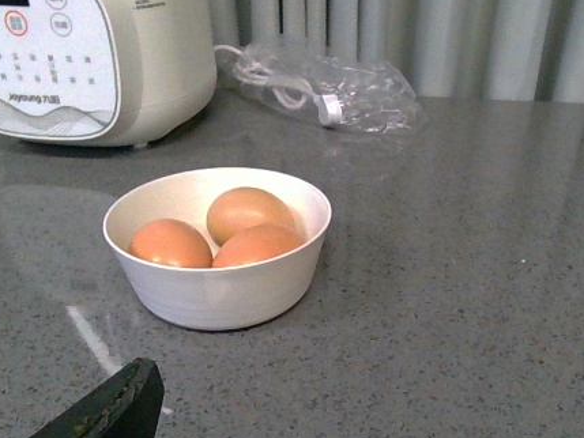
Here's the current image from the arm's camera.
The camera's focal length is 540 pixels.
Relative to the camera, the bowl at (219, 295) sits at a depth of 25.1 cm.
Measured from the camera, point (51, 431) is 7.6 cm away.
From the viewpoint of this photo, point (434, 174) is 46.0 cm away.
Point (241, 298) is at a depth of 25.6 cm.
